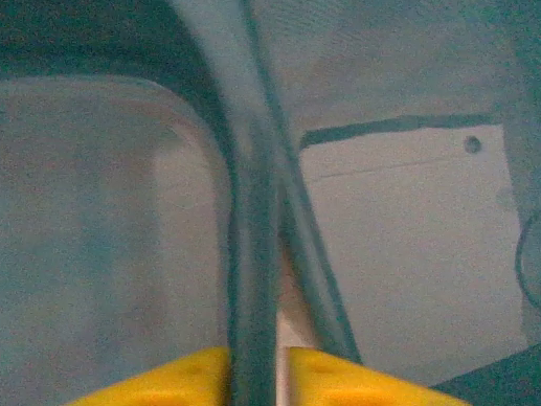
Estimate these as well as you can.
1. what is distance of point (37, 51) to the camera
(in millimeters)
139 millimeters.
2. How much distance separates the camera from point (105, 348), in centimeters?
15.0 centimeters.
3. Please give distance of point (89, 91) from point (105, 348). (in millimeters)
96 millimeters.
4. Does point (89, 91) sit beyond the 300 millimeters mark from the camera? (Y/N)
N.
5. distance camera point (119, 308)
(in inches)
5.9 inches.
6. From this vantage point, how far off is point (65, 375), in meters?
0.149 meters.
